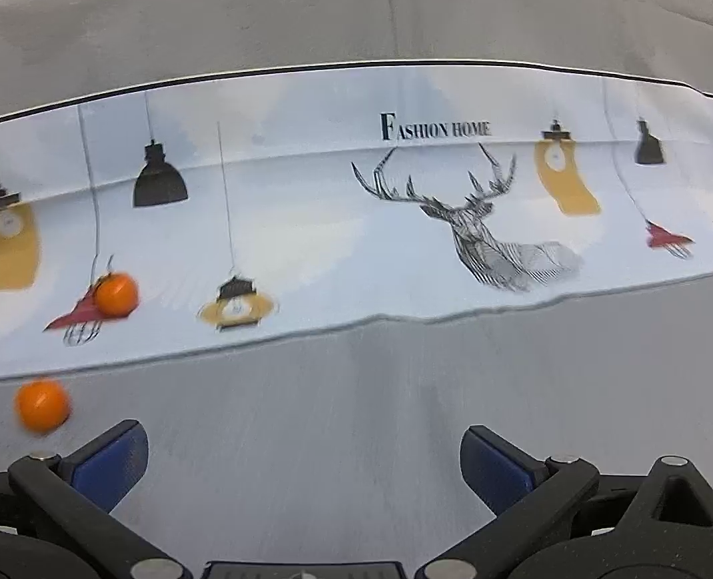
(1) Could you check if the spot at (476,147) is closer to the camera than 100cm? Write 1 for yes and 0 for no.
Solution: 1
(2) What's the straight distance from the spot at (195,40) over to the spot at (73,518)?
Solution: About 47.4cm.
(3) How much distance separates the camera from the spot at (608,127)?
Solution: 56.1cm from the camera.
